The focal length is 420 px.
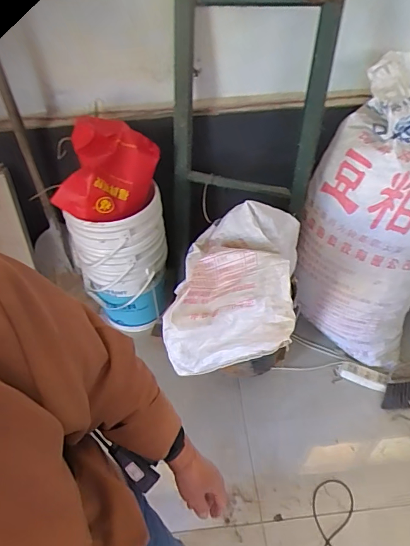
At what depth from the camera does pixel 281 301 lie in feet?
3.36

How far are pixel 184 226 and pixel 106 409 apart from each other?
50.47 inches

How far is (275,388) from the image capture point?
60.00 inches

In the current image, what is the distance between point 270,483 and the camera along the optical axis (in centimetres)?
128.9

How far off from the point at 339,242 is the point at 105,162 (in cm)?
78.4

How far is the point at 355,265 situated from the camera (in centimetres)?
130.9

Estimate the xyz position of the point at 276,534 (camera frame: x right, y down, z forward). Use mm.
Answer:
(207, 755, 1200)

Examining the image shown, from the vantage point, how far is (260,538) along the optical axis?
1.20 meters

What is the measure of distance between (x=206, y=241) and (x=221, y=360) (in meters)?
0.42

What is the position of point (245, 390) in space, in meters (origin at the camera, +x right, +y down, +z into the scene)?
(0.151, 0.436, 1.539)

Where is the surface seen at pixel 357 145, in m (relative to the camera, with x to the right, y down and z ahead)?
(0.461, -0.383, 1.252)

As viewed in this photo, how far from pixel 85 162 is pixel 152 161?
8.26 inches

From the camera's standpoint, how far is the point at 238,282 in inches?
44.31

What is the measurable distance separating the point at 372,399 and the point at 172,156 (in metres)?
1.11

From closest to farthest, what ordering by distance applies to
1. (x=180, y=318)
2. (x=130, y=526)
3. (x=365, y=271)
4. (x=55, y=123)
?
1. (x=130, y=526)
2. (x=180, y=318)
3. (x=365, y=271)
4. (x=55, y=123)

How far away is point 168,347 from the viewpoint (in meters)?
1.14

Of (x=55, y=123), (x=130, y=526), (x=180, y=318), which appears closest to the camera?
(x=130, y=526)

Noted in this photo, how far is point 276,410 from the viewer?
148.4 cm

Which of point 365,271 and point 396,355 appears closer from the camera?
point 365,271

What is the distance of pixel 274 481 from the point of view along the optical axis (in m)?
1.30

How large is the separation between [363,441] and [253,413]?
14.55 inches

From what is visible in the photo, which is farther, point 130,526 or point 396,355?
point 396,355
